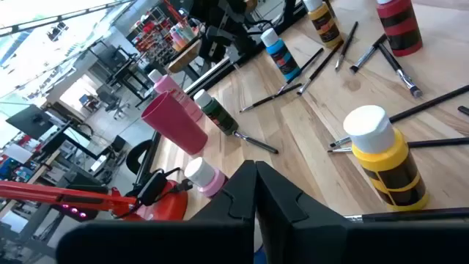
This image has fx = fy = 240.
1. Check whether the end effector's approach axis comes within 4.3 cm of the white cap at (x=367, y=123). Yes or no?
No.
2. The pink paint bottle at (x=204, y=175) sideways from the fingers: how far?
4.6 cm to the left.
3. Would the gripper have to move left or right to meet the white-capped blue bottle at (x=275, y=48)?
Right.
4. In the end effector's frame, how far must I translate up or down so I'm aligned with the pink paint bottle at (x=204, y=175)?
7.9 cm down.
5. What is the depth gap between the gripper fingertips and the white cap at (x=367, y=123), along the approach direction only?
5.0 cm.
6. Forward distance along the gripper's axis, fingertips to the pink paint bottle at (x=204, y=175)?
13.8 cm.
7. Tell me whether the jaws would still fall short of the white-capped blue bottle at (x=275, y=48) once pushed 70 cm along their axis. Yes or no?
No.
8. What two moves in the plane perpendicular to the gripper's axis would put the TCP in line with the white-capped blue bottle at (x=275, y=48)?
6.1 cm to the right, 5.5 cm up.
